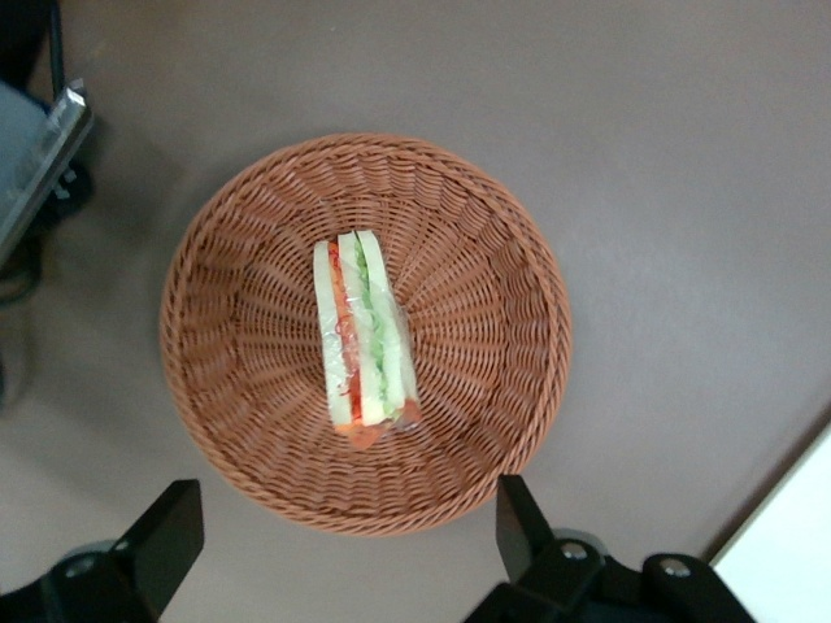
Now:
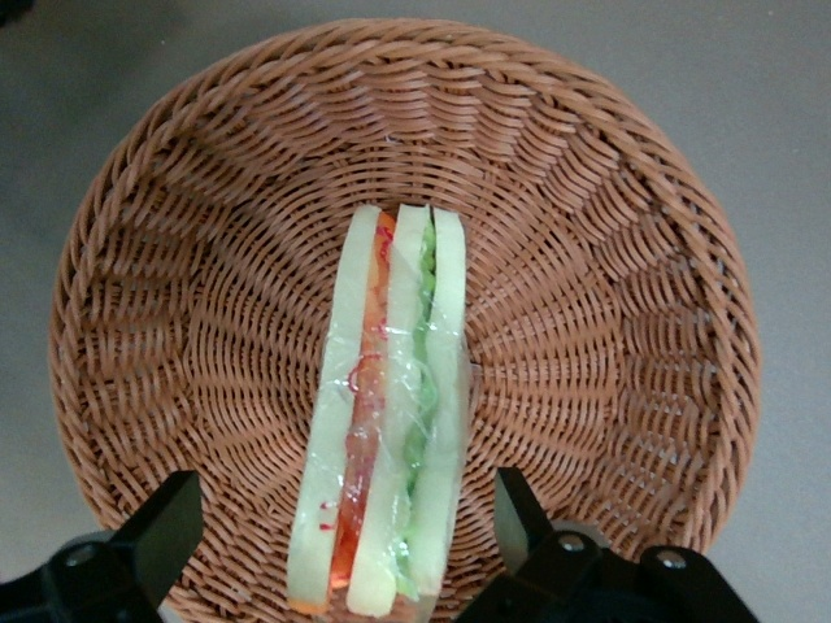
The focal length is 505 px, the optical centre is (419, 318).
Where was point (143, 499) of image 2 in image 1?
[242, 455]
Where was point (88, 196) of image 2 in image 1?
[167, 283]
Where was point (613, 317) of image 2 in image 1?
[481, 260]
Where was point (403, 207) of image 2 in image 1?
[340, 236]
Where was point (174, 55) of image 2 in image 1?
[183, 192]
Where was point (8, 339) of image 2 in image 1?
[128, 394]
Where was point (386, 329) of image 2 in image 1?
[347, 300]
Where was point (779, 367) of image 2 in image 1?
[591, 258]
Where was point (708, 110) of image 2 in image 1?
[494, 128]
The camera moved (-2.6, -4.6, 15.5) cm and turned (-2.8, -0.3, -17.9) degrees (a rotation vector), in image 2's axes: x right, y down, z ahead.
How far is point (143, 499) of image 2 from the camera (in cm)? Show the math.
In image 1: (242, 455)
Lens distortion: small
Corrected for the turn = (242, 455) rotated by (2.8, 0.3, 17.9) degrees = (217, 369)
Disparity in y = 369 - 499 = -130 px
Pixels from centre = 369 - 318 = 51 px
Depth = (focal length * move down - pixels from centre * move ahead) / disparity = (505 * (-4.6) - 51 * 15.5) / (-130) = (-2323 - 790.5) / (-130) = -3113.5 / (-130) = 23.9 cm
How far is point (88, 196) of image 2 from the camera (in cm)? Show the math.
In image 1: (167, 283)
Lens distortion: small
Corrected for the turn = (167, 283) rotated by (2.8, 0.3, 17.9) degrees = (195, 183)
Disparity in x = 195 - 88 = 107 px
Pixels from centre = 195 - 419 = -224 px
Depth = (focal length * move right - pixels from centre * move ahead) / disparity = (505 * (-2.6) - (-224) * 15.5) / 107 = (-1313 - (-3472)) / 107 = 2159 / 107 = 20.2 cm
